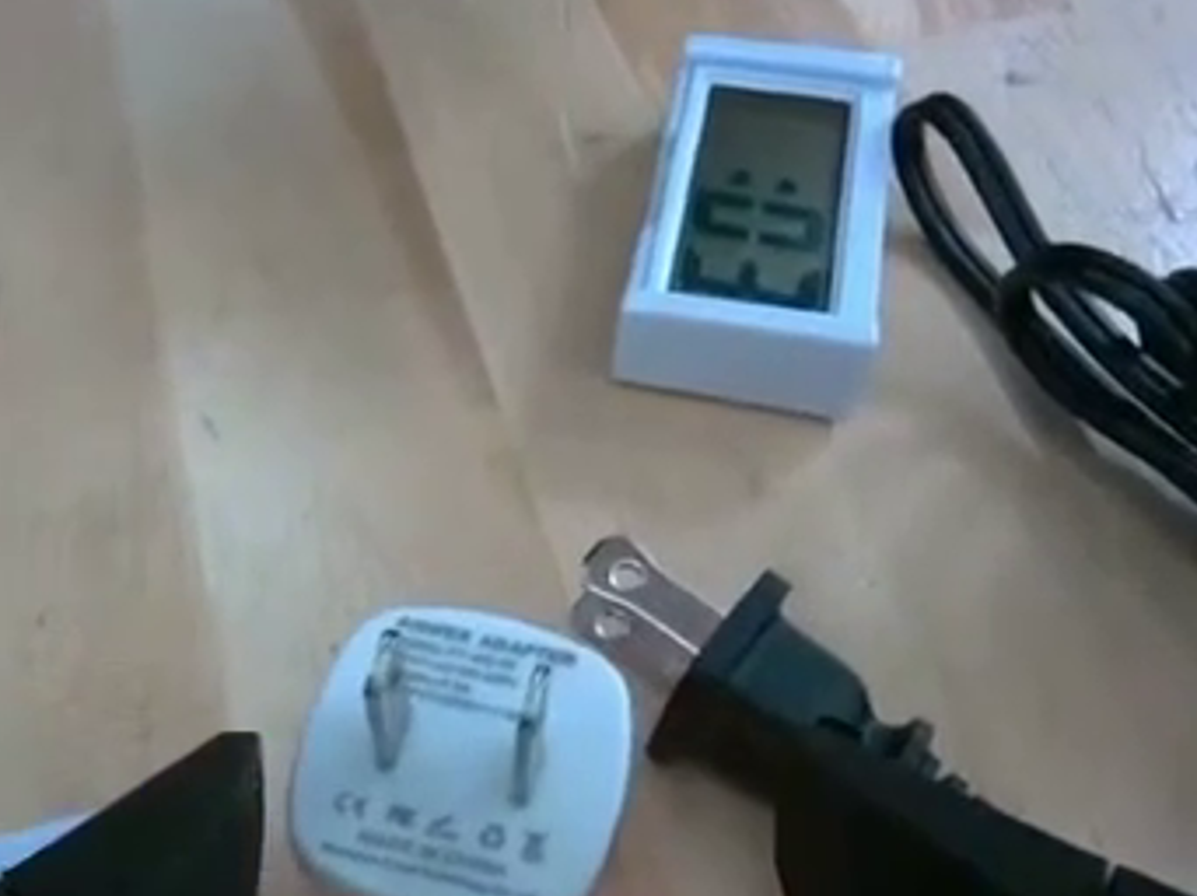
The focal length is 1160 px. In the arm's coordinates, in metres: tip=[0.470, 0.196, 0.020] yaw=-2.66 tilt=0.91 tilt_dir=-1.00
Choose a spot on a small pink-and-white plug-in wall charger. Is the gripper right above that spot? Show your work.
Small pink-and-white plug-in wall charger: pixel (456, 810)
Going straight down, the gripper lands at: (548, 799)
Gap right in the image ≈ -0.008 m
Gap up in the image ≈ -0.004 m
Image right, in the arm's axes = (cos(yaw), sin(yaw)) = (cos(-2.66), sin(-2.66)) = (-0.886, -0.463)
Image up, in the arm's axes = (-sin(yaw), cos(yaw)) = (0.463, -0.886)
Move = gap right × image right + gap up × image up = -0.008 × (-0.886, -0.463) + (-0.004) × (0.463, -0.886) = (0.005, 0.007) m
Target = tip + move = (0.470, 0.196) + (0.005, 0.007) = (0.475, 0.203) m
Length of the move = √(0.005² + 0.007²) = 0.009 m
Lined up (within 0.02 m)? 0.009 < 0.02, so yes
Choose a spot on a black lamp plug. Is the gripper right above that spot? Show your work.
Black lamp plug: pixel (757, 677)
Going straight down, the gripper lands at: (548, 799)
Gap right in the image ≈ 0.024 m
Gap up in the image ≈ 0.017 m
Image right, in the arm's axes = (cos(yaw), sin(yaw)) = (cos(-2.66), sin(-2.66)) = (-0.886, -0.463)
Image up, in the arm's axes = (-sin(yaw), cos(yaw)) = (0.463, -0.886)
Move = gap right × image right + gap up × image up = 0.024 × (-0.886, -0.463) + 0.017 × (0.463, -0.886) = (-0.013, -0.026) m
Target = tip + move = (0.470, 0.196) + (-0.013, -0.026) = (0.457, 0.170) m
Length of the move = √((-0.013)² + (-0.026)²) = 0.029 m
Lined up (within 0.02 m)? 0.029 ≥ 0.02, so no
